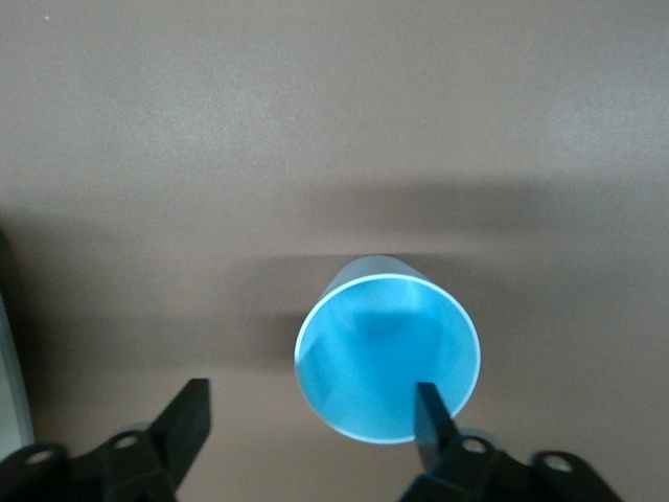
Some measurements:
Checking: how far is the sky blue cup at <388, 356> from my camera right now? (in centimeters) Digits only.

23.7

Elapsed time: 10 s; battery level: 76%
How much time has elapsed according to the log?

10 s

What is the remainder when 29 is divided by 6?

5

Is pixel <490, 391> less than 34 cm away from where the picture was taken? Reply YES or NO.

YES

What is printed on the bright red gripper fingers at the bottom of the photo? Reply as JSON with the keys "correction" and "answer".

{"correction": "The gripper fingers are black, not red.", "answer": "No printing is visible on them."}

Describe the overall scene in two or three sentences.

A light blue cup sits on a plain greyish-brown surface, with its open rim facing the camera. Two black gripper fingers reach in from the bottom of the view, and soft shadows fall across the surface. Part of a pale object shows at the left edge.

how far away is pixel <158, 154> from the sky blue cup at <388, 356>
(in centimeters) Digits only.

17.8

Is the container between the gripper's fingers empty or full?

Empty

Estimate the distance between the camera and pixel <209, 309>. (in centimeters) Digits only.

25.4

